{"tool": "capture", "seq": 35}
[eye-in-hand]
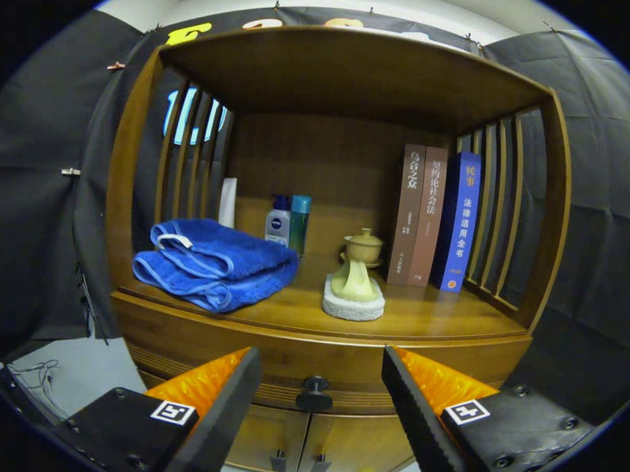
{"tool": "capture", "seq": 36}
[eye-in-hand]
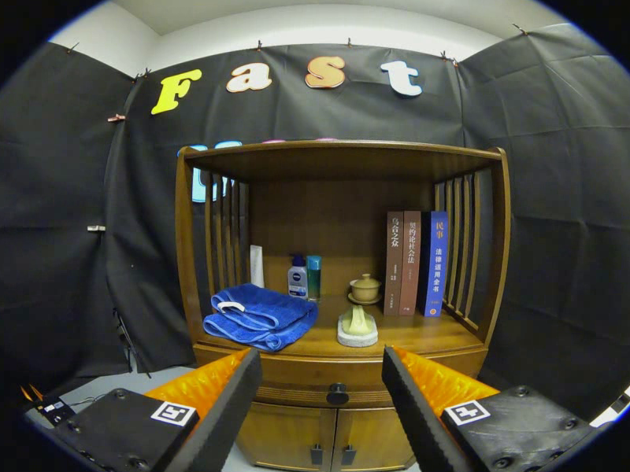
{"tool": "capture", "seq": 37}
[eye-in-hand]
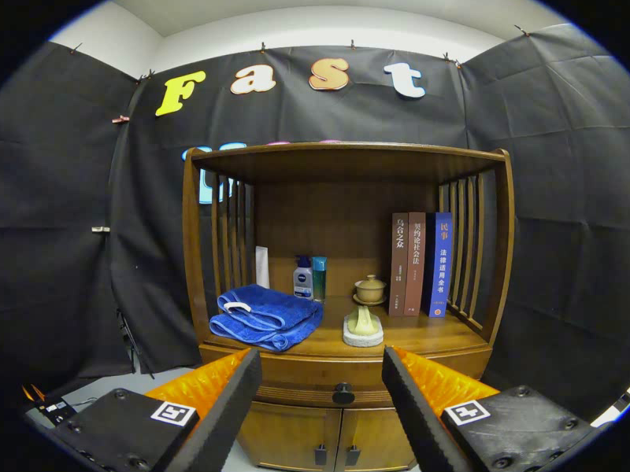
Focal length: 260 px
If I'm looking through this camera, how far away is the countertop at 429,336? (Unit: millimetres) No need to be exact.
Roughly 421 millimetres from the viewpoint.
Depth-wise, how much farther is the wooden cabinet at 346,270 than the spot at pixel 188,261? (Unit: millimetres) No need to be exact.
323 millimetres behind.
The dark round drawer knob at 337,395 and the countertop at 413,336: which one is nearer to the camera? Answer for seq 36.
The dark round drawer knob is closer to the camera.
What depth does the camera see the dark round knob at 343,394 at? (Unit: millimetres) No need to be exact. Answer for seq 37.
It's about 337 millimetres away.
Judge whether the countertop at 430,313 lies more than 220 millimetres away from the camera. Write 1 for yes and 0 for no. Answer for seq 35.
1
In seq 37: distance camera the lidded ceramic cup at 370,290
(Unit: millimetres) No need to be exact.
The camera is 604 millimetres from the lidded ceramic cup at 370,290.
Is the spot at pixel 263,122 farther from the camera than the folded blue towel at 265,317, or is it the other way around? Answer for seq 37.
The spot at pixel 263,122 is further.
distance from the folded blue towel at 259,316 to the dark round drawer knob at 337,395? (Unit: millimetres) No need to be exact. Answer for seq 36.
I'd say 210 millimetres.
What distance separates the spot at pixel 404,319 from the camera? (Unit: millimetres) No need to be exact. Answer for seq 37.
Close to 522 millimetres.
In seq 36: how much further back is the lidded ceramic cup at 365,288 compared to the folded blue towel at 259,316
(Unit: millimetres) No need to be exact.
Around 173 millimetres, I think.
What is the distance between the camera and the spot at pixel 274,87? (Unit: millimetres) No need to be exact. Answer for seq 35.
Roughly 392 millimetres from the viewpoint.
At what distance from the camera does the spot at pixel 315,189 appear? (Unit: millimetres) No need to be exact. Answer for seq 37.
719 millimetres or so.
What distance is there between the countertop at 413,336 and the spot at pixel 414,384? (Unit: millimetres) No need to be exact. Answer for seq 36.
Around 396 millimetres, point to point.
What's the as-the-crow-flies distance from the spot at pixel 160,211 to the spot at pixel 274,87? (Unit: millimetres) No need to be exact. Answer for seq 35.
About 313 millimetres.
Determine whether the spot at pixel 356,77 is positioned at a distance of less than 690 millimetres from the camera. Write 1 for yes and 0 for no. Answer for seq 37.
0
